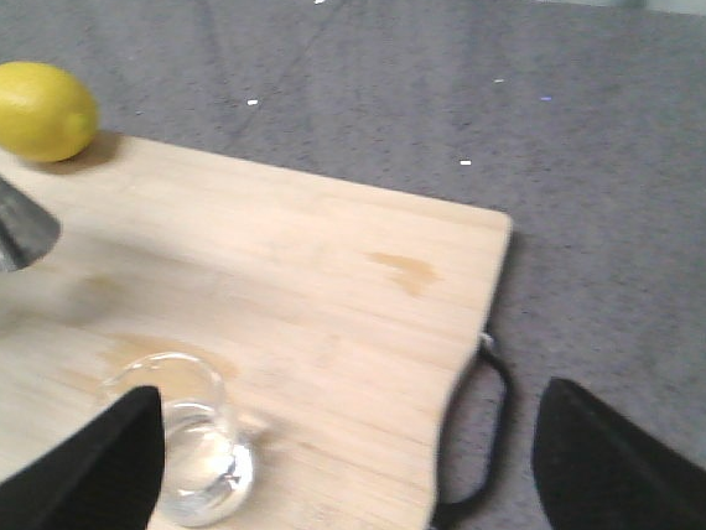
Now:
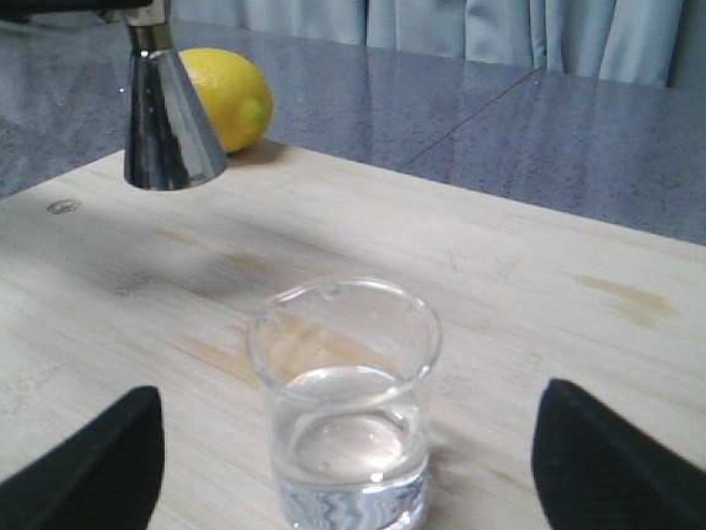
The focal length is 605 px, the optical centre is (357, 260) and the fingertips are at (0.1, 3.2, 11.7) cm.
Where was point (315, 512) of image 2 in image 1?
[178, 505]
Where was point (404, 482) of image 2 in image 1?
[234, 470]
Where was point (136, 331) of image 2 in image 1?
[23, 371]
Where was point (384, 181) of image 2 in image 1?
[214, 169]
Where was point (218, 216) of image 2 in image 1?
[70, 234]
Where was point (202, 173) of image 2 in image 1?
[41, 248]
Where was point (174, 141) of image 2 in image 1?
[11, 239]
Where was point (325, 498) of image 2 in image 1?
[181, 494]
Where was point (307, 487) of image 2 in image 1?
[169, 491]
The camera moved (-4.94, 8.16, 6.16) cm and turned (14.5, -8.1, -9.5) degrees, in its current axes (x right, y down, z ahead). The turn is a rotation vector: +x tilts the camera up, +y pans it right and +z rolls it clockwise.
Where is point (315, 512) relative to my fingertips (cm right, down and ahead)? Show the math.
Match in image 1: (178, 505)
Lens distortion: small
Corrected for the turn = (178, 505) rotated by (-14.5, 8.1, 9.5) degrees = (195, 661)
Shift in y = 661 - 512 = 149 px
Pixels from centre = 661 - 260 = 401 px
Depth = (focal length × move down - pixels from centre × move ahead) / shift = (605 × 8.16 - 401 × 6.16) / 149 = (4936.8 - 2470.16) / 149 = 2466.64 / 149 = 16.6 cm
Right of the camera = (x - centre x) × depth / focal length = (315 - 357) × 16.6 / 605 = -1.2 cm
Down from the camera = (y - centre y) × depth / focal length = (512 - 260) × 16.6 / 605 = 6.9 cm
From the fingertips = (right, down, depth) - fingertips = (-1.2, 6.9, 16.6) - (0.1, 3.2, 11.7) = (-1.3, 3.7, 4.9) cm
Between the fingers? no
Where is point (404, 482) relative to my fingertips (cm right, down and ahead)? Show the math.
Match in image 1: (234, 470)
Lens distortion: small
Corrected for the turn = (234, 470) rotated by (-14.5, 8.1, 9.5) degrees = (262, 634)
Shift in y = 634 - 482 = 152 px
Pixels from centre = 634 - 260 = 374 px
Depth = (focal length × move down - pixels from centre × move ahead) / shift = (605 × 8.16 - 374 × 6.16) / 152 = (4936.8 - 2303.84) / 152 = 2632.96 / 152 = 17.3 cm
Right of the camera = (x - centre x) × depth / focal length = (404 - 357) × 17.3 / 605 = 1.3 cm
Down from the camera = (y - centre y) × depth / focal length = (482 - 260) × 17.3 / 605 = 6.3 cm
From the fingertips = (right, down, depth) - fingertips = (1.3, 6.3, 17.3) - (0.1, 3.2, 11.7) = (1.2, 3.1, 5.6) cm
Between the fingers? no
